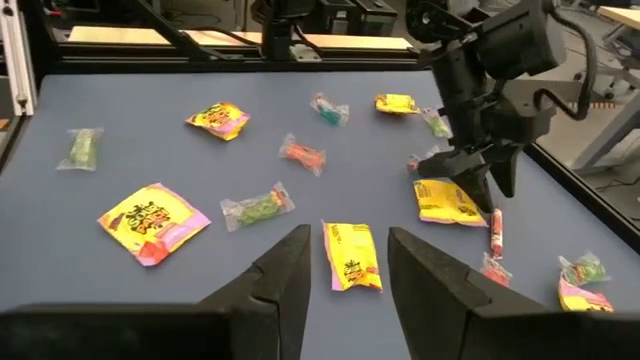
Q1. Please estimate the fingertips' distance from the pink-red candy stick near column 496, row 218. Roughly is fine. Tell me briefly.
A1. roughly 365 mm

